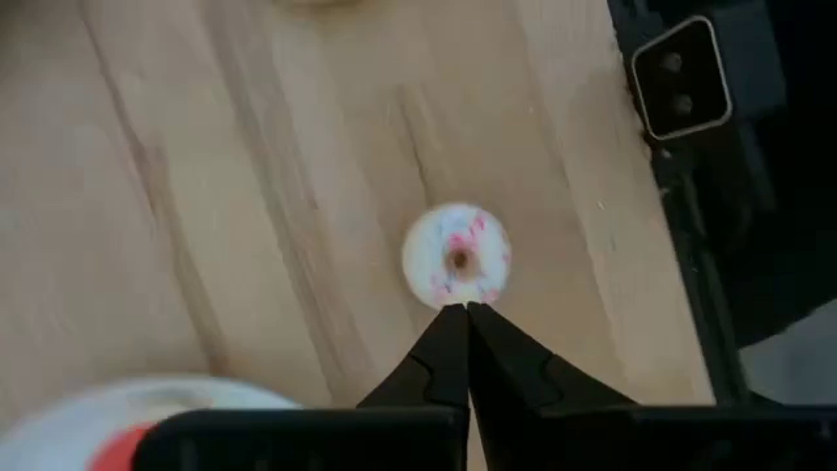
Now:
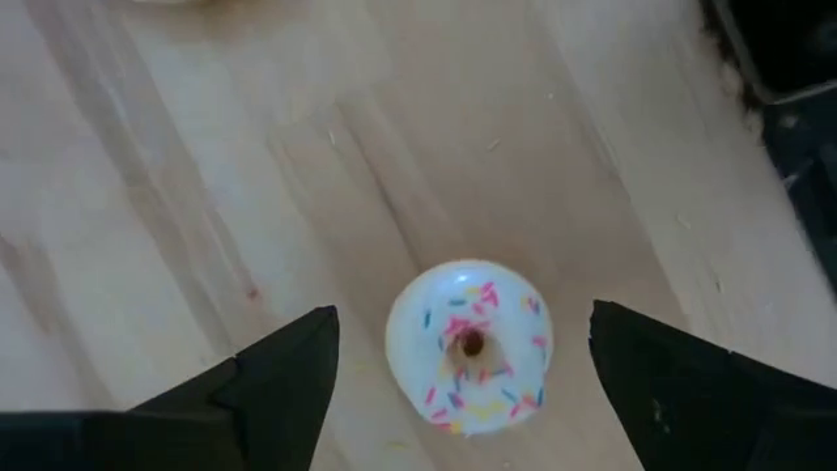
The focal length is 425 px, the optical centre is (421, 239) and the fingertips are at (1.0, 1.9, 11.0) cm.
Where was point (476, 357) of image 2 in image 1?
[461, 267]
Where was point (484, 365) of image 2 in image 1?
[466, 270]
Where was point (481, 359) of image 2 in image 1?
[465, 267]
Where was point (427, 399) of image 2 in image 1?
[432, 282]
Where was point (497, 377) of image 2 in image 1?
[475, 277]
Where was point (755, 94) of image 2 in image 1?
[649, 134]
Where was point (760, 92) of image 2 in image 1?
[651, 132]
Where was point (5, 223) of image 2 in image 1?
[141, 127]
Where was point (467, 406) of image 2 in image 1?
[453, 293]
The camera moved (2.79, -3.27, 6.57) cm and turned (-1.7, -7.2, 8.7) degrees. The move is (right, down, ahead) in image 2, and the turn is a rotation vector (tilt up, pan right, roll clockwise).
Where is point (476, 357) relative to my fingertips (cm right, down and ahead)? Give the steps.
In image 1: (461, 267)
Lens distortion: small
Without the rotation = (461, 267) rotated by (1.7, 7.2, -8.7) degrees = (518, 244)
Disparity in y = 244 - 357 = -113 px
Pixels from centre = 244 - 239 = 5 px
Depth = (focal length · move down - pixels from centre · move ahead) / disparity = (425 · (-3.27) - 5 · 6.57) / (-113) = (-1389.75 - 32.85) / (-113) = -1422.6 / (-113) = 12.6 cm
Right of the camera = (x - centre x) · depth / focal length = (476 - 421) · 12.6 / 425 = 1.6 cm
Down from the camera = (y - centre y) · depth / focal length = (357 - 239) · 12.6 / 425 = 3.5 cm
Offset = (right, down, depth) - fingertips = (1.6, 3.5, 12.6) - (1.0, 1.9, 11.0) = (0.6, 1.6, 1.6) cm
Between the fingers? no
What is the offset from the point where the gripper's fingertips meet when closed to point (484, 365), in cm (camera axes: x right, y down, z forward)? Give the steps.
In image 1: (466, 270)
Lens distortion: small
Without the rotation = (466, 270) rotated by (1.7, 7.2, -8.7) degrees = (524, 247)
Disparity in y = 247 - 365 = -118 px
Pixels from centre = 247 - 239 = 8 px
Depth = (focal length · move down - pixels from centre · move ahead) / disparity = (425 · (-3.27) - 8 · 6.57) / (-118) = (-1389.75 - 52.56) / (-118) = -1442.31 / (-118) = 12.2 cm
Right of the camera = (x - centre x) · depth / focal length = (484 - 421) · 12.2 / 425 = 1.8 cm
Down from the camera = (y - centre y) · depth / focal length = (365 - 239) · 12.2 / 425 = 3.6 cm
Offset = (right, down, depth) - fingertips = (1.8, 3.6, 12.2) - (1.0, 1.9, 11.0) = (0.8, 1.7, 1.2) cm
Between the fingers? no
